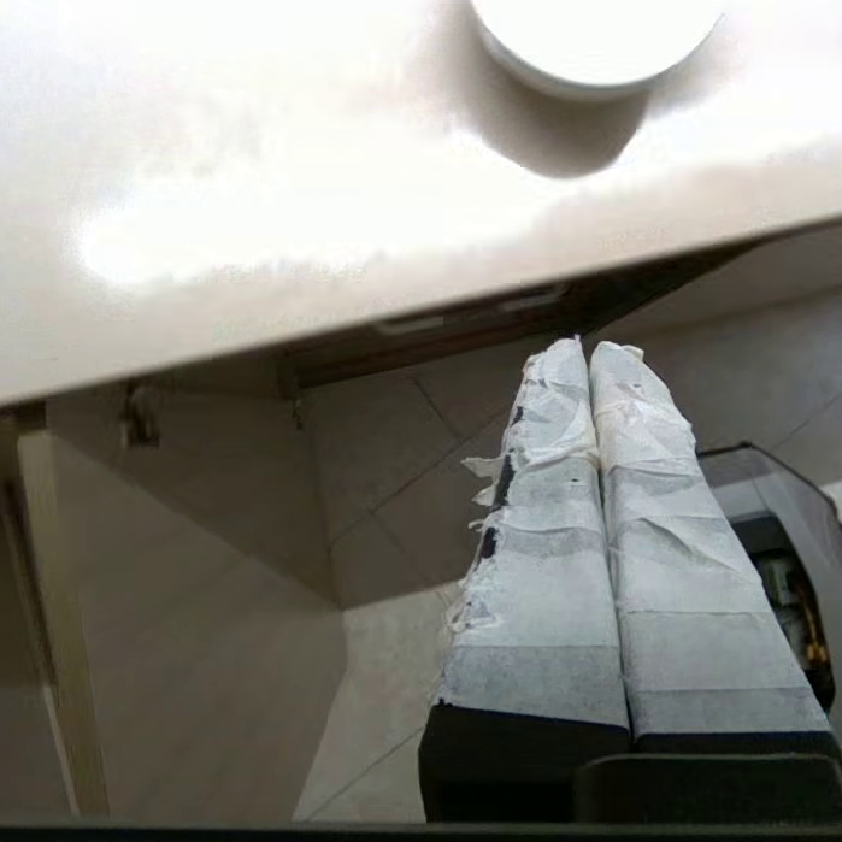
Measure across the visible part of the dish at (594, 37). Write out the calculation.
True size ≈ 9.4 cm
Endpoints: (481, 37), (706, 37)
Apparent size = 706 − 481 = 225 px
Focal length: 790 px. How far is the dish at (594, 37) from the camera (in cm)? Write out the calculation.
Distance from the camera = focal length × true size / apparent size = 790 × 9.4 / 225 = 33.0 cm
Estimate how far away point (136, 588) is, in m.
0.469
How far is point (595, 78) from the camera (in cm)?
32.0
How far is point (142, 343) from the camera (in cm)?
35.9
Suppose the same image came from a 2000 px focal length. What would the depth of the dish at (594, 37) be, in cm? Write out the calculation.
Distance from the camera = focal length × true size / apparent size = 2000 × 9.4 / 225 = 83.6 cm
